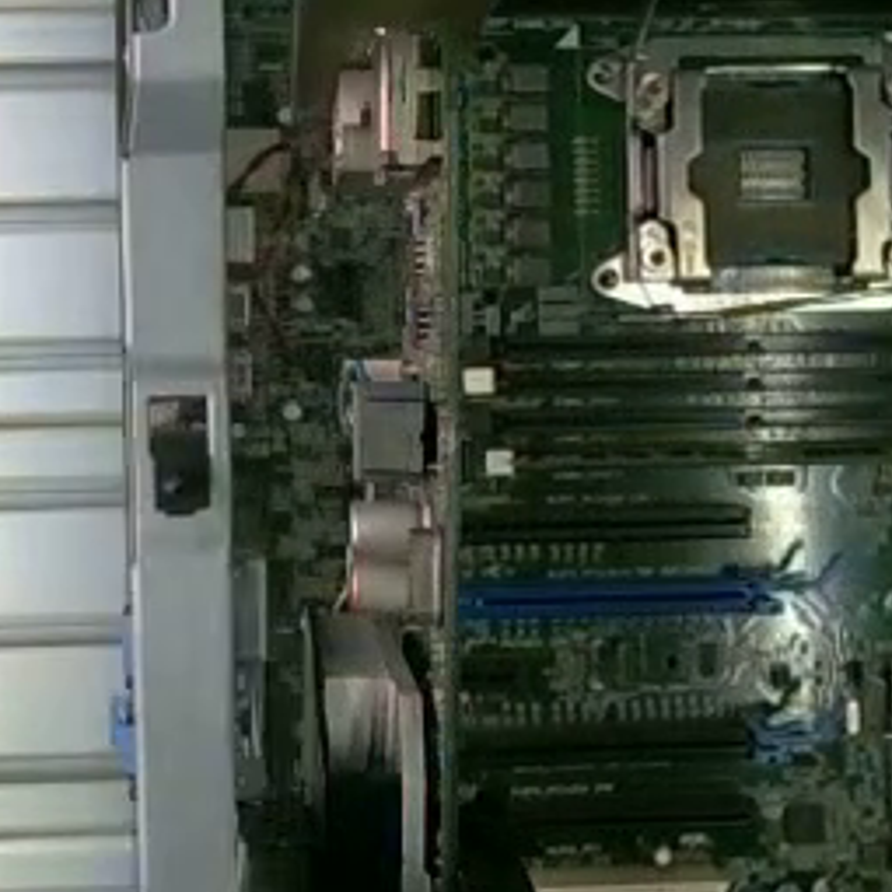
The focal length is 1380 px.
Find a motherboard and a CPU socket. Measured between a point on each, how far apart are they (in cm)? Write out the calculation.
Motherboard: pixel (743, 341), depth ≈ 38.1 cm
CPU socket: pixel (774, 148), depth ≈ 37.9 cm
Difference across the image ≈ 5.4 cm
Depth difference = 38.1 − 37.9 = 0.2 cm
Total distance = √(difference across the image² + depth difference²) = √(5.4² + 0.2²) = 5.4 cm
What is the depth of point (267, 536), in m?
0.38
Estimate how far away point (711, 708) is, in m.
0.39
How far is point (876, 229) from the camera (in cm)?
37.8
